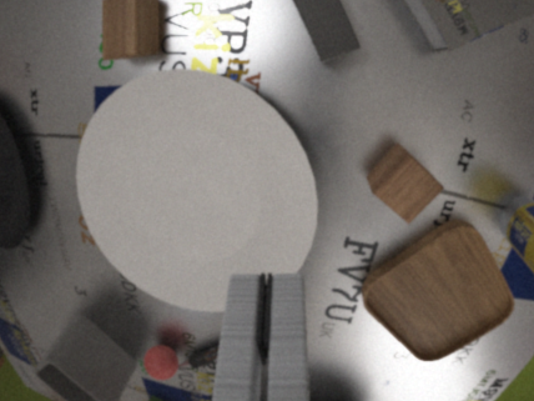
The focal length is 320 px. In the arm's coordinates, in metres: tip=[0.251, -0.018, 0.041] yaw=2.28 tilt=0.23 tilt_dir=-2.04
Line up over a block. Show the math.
Block: at (323, 16)
Going straight down, the gripper lands at: (295, 175)
Offset right in the image: about 0.020 m
Offset up in the image: about 0.105 m
Image right, in the arm's axes = (cos(yaw), sin(yaw)) = (cos(2.28), sin(2.28)) = (-0.651, 0.759)
Image up, in the arm's axes = (-sin(yaw), cos(yaw)) = (-0.759, -0.651)
Move = offset right * image right + offset up * image up = 0.020 * (-0.651, 0.759) + 0.105 * (-0.759, -0.651) = (-0.093, -0.053) m
Target = tip + move = (0.251, -0.018) + (-0.093, -0.053) = (0.158, -0.071) m
Distance to move = sqrt((-0.093)^2 + (-0.053)^2) = 0.107 m
Lined up before moving (within 0.02 m)? 0.107 >= 0.02, so no
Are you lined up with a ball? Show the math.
Ball: at (161, 362)
Going straight down, the gripper lands at: (295, 175)
Offset right in the image: about -0.155 m
Offset up in the image: about -0.208 m
Image right, in the arm's axes = (cos(yaw), sin(yaw)) = (cos(2.28), sin(2.28)) = (-0.651, 0.759)
Image up, in the arm's axes = (-sin(yaw), cos(yaw)) = (-0.759, -0.651)
Move = offset right * image right + offset up * image up = -0.155 * (-0.651, 0.759) + (-0.208) * (-0.759, -0.651) = (0.259, 0.018) m
Target = tip + move = (0.251, -0.018) + (0.259, 0.018) = (0.510, 0.000) m
Distance to move = sqrt(0.259^2 + 0.018^2) = 0.260 m
Lined up (within 0.02 m)? 0.260 >= 0.02, so no
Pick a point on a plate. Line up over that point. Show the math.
Plate: at (195, 186)
Going straight down, the gripper lands at: (295, 175)
Offset right in the image: about -0.081 m
Offset up in the image: about -0.013 m
Image right, in the arm's axes = (cos(yaw), sin(yaw)) = (cos(2.28), sin(2.28)) = (-0.651, 0.759)
Image up, in the arm's axes = (-sin(yaw), cos(yaw)) = (-0.759, -0.651)
Move = offset right * image right + offset up * image up = -0.081 * (-0.651, 0.759) + (-0.013) * (-0.759, -0.651) = (0.063, -0.053) m
Target = tip + move = (0.251, -0.018) + (0.063, -0.053) = (0.314, -0.071) m
Distance to move = sqrt(0.063^2 + (-0.053)^2) = 0.082 m
Lined up before moving (within 0.02 m)? 0.082 >= 0.02, so no
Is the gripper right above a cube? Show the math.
Cube: at (403, 184)
Going straight down, the gripper lands at: (295, 175)
Offset right in the image: about 0.071 m
Offset up in the image: about 0.002 m
Image right, in the arm's axes = (cos(yaw), sin(yaw)) = (cos(2.28), sin(2.28)) = (-0.651, 0.759)
Image up, in the arm's axes = (-sin(yaw), cos(yaw)) = (-0.759, -0.651)
Move = offset right * image right + offset up * image up = 0.071 * (-0.651, 0.759) + 0.002 * (-0.759, -0.651) = (-0.048, 0.053) m
Target = tip + move = (0.251, -0.018) + (-0.048, 0.053) = (0.203, 0.035) m
Distance to move = sqrt((-0.048)^2 + 0.053^2) = 0.072 m
Lined up (within 0.02 m)? 0.072 >= 0.02, so no
